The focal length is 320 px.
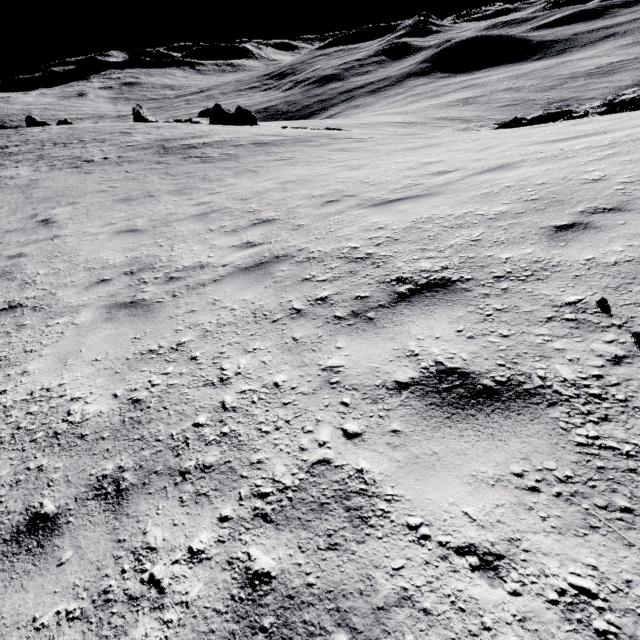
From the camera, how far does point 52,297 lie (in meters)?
4.78

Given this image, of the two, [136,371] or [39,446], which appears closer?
[39,446]

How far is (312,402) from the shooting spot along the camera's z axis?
188 cm

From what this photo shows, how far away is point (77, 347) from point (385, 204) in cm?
448

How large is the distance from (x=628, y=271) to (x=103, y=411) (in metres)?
3.63

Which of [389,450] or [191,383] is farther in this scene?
[191,383]

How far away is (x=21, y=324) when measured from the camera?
422 centimetres

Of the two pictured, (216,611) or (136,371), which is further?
(136,371)

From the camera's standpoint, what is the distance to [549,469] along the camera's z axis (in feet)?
4.09

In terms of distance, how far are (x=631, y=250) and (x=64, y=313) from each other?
19.5 feet

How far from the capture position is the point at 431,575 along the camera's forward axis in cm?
105

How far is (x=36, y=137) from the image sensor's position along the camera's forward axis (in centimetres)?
3206

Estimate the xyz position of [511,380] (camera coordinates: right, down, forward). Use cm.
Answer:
(97, 31, 162)

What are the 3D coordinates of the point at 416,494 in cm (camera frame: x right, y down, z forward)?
(39, 71, 129)

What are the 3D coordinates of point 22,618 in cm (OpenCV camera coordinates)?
(-123, 123, 132)

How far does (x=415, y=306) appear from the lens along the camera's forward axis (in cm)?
238

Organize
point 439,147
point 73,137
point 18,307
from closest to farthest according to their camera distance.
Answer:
point 18,307
point 439,147
point 73,137

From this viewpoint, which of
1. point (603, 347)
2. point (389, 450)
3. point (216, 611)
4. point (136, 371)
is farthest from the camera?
point (136, 371)

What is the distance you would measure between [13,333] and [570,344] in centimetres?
572

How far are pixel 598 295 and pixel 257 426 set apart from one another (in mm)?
2181

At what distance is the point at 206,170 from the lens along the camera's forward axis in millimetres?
13000

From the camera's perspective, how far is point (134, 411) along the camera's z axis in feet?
7.19

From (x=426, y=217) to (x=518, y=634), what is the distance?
3642 mm
